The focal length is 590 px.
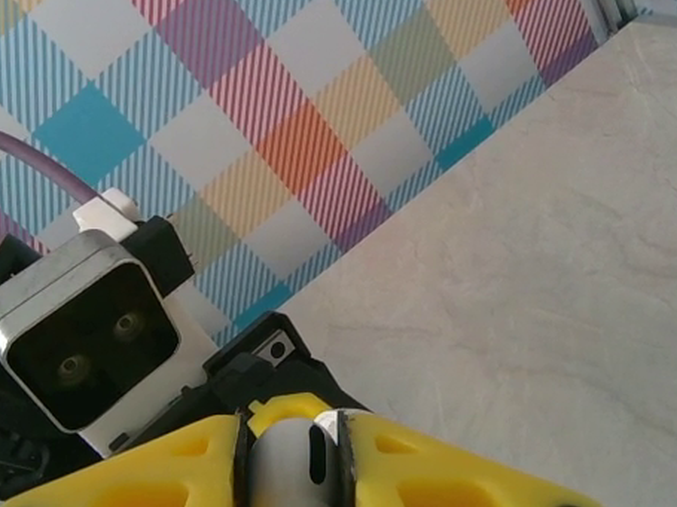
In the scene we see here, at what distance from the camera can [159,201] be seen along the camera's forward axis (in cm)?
67.7

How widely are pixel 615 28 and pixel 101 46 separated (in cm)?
63.0

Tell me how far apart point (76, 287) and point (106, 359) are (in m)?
0.026

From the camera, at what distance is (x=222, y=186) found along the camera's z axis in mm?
697

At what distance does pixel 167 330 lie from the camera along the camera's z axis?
16.9 centimetres

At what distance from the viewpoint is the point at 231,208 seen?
2.340 feet

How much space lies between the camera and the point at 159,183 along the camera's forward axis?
2.191ft

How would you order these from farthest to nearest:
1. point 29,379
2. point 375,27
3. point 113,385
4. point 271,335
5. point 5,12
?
1. point 375,27
2. point 5,12
3. point 271,335
4. point 113,385
5. point 29,379

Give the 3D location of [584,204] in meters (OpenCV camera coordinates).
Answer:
(0.228, -0.046, 0.566)

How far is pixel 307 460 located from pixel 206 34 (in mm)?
607

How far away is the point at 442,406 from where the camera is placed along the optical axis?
50.5 cm

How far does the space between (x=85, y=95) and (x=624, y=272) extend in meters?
0.544

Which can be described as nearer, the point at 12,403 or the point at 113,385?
the point at 113,385

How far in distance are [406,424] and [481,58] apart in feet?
1.544

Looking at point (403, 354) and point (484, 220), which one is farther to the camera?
point (484, 220)

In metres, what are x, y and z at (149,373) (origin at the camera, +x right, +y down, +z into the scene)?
(-0.056, 0.036, 0.171)

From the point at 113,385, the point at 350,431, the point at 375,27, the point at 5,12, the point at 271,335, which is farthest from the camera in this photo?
the point at 375,27

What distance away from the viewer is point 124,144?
63.4cm

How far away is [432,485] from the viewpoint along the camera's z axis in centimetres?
7.2

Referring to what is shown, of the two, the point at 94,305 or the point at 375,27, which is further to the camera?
the point at 375,27

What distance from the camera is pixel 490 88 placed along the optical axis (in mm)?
767

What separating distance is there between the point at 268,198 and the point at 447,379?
0.325m

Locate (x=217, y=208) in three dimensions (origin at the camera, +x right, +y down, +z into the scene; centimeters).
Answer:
(-14.8, -5.5, 70.7)
